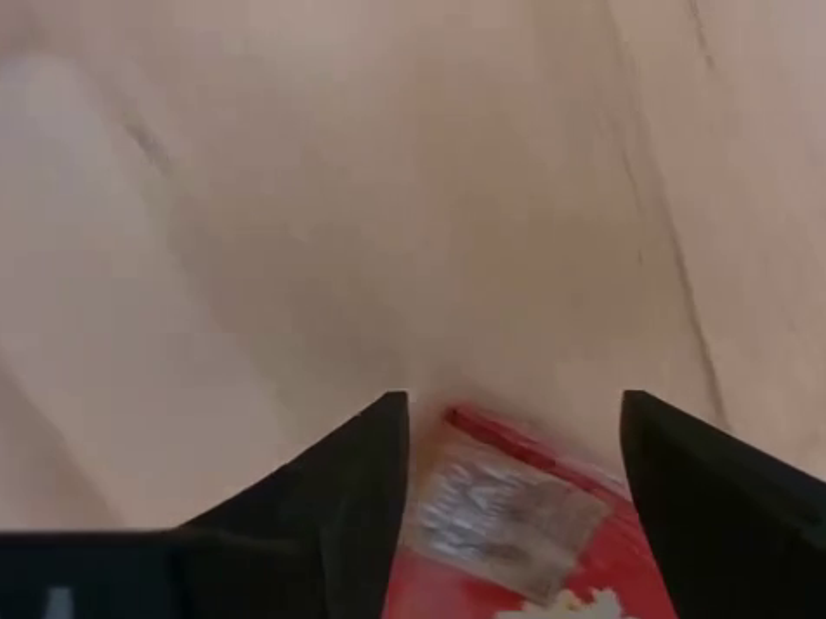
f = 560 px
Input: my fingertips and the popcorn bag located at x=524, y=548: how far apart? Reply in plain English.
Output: The popcorn bag located at x=524, y=548 is located 36 mm from the end effector's fingertips.
